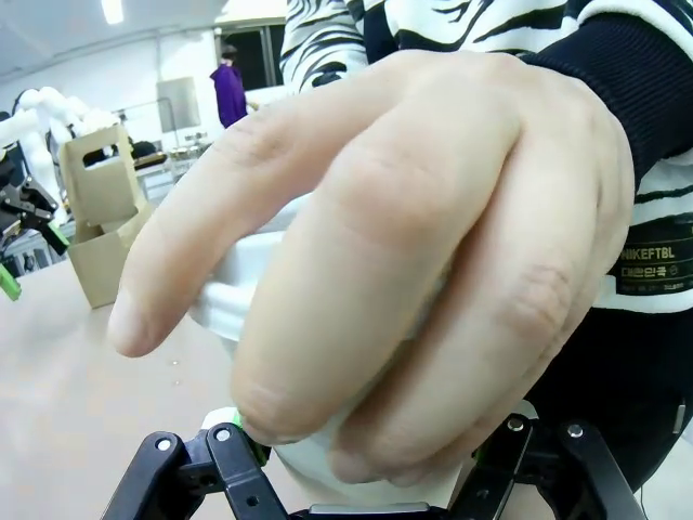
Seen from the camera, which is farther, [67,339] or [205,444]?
[67,339]

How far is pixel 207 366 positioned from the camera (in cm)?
32.3

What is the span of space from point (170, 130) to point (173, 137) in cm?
12.0

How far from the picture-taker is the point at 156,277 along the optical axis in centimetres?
7.6

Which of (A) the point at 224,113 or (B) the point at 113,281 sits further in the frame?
(A) the point at 224,113

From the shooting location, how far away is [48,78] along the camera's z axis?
13.930ft

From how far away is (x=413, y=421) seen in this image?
0.217 feet

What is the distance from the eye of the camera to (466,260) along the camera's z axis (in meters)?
0.063

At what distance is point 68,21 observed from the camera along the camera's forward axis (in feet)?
10.038

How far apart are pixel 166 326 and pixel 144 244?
19 millimetres

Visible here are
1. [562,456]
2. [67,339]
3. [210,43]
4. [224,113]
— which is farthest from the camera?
[210,43]

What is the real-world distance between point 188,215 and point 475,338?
0.197 ft

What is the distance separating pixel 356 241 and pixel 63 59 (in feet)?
22.446

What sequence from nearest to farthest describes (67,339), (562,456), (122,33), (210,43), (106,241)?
(562,456) < (67,339) < (106,241) < (122,33) < (210,43)

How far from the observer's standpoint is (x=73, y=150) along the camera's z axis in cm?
43.4

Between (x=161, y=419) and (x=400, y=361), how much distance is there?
0.266 metres

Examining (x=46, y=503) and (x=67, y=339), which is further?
(x=67, y=339)

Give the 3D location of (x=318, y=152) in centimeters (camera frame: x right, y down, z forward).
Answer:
(-0.6, -2.5, 8.0)

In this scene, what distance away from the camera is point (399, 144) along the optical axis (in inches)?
2.21

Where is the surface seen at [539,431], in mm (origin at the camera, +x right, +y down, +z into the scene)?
(52, 44, 91)

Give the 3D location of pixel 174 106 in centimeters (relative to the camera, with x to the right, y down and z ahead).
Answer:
(-270.3, -254.1, 542.3)

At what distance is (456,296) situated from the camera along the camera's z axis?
0.208 feet

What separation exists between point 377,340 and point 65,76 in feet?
22.253
